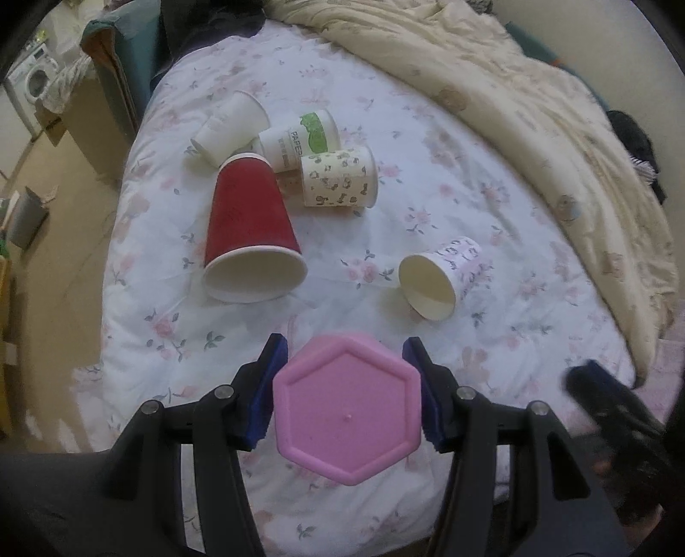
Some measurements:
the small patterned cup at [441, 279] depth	217 mm
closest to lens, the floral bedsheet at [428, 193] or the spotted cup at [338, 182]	the spotted cup
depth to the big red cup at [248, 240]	170 mm
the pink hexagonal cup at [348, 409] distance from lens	75 mm
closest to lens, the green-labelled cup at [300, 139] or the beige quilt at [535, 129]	the green-labelled cup
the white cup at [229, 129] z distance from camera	242 mm
